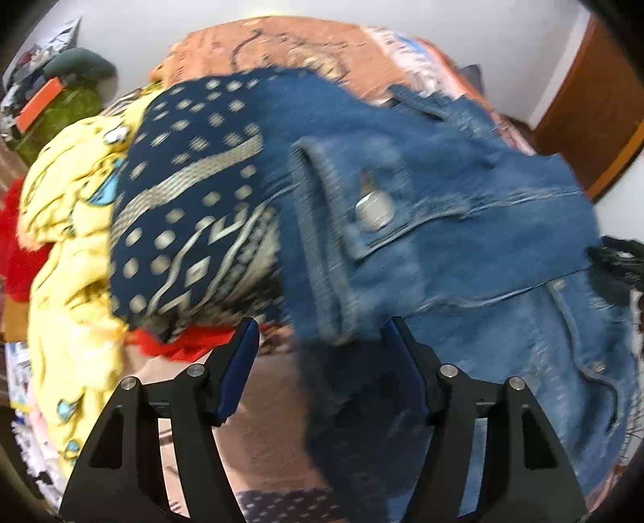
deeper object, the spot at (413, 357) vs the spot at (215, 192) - The spot at (215, 192)
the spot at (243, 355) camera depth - 89mm
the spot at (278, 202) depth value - 120mm
